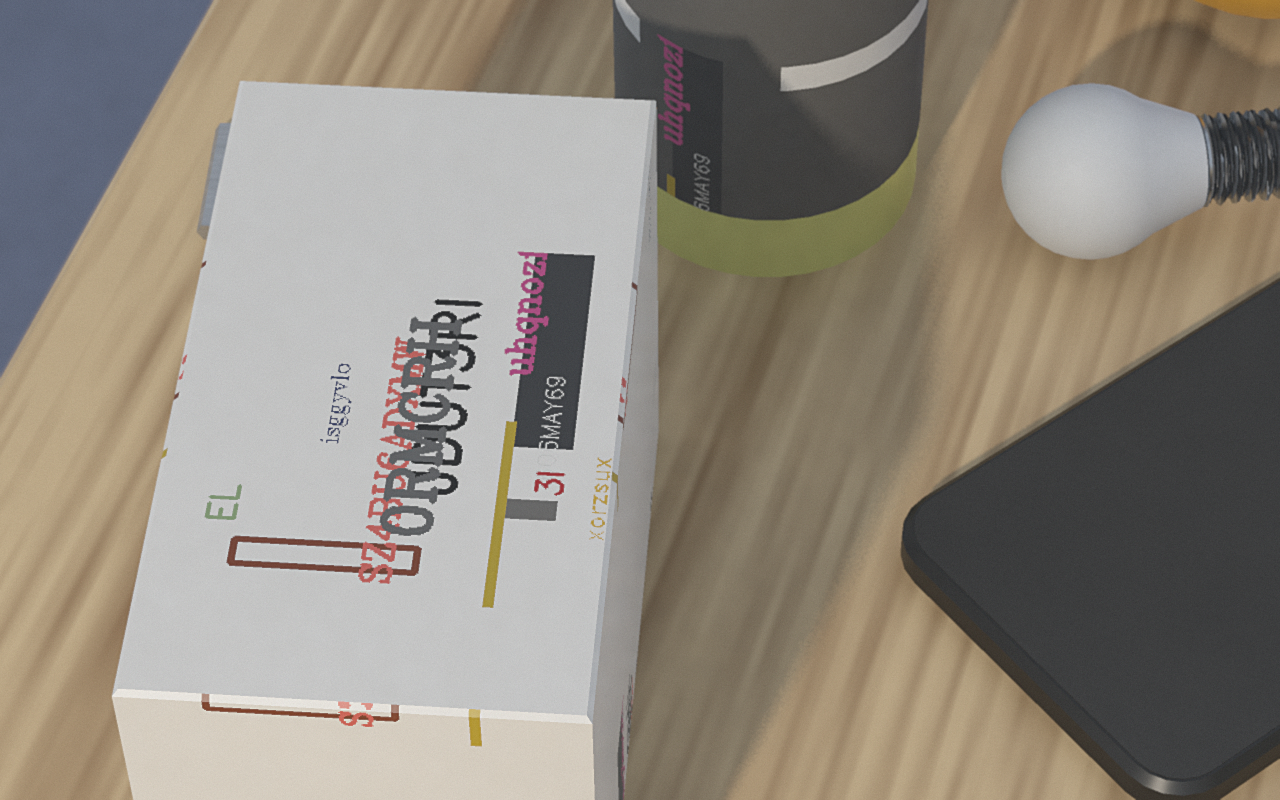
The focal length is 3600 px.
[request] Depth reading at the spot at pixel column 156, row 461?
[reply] 0.623 m.
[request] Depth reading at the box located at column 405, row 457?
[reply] 0.517 m.
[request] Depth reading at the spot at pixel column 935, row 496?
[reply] 0.606 m.
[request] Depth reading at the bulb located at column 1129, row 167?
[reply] 0.629 m.
